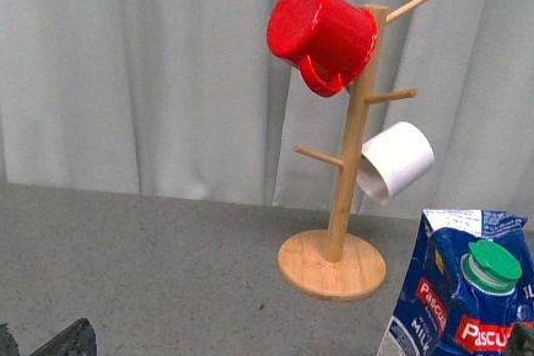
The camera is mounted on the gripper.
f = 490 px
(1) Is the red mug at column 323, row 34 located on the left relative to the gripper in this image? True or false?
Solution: false
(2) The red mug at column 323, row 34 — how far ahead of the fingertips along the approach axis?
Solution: approx. 35 cm
